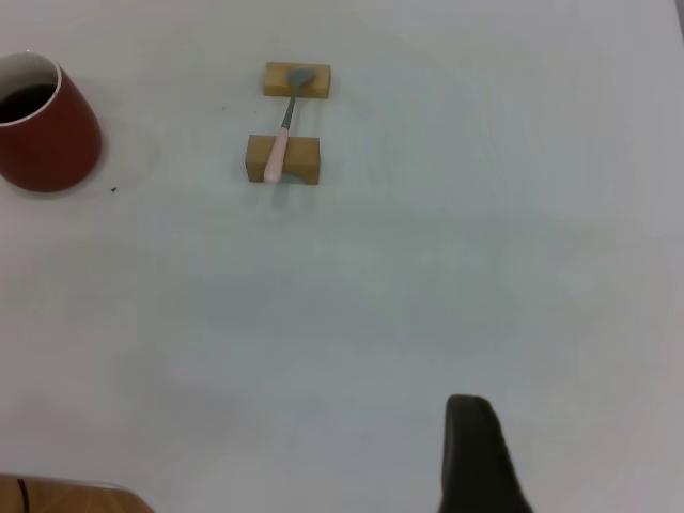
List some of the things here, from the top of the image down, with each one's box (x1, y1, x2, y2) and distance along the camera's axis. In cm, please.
1. red cup: [0, 51, 102, 192], 50.7 cm
2. wooden block: [263, 62, 331, 99], 60.7 cm
3. small pink-handled spatula: [264, 68, 315, 183], 60.9 cm
4. wooden block: [246, 136, 321, 185], 54.2 cm

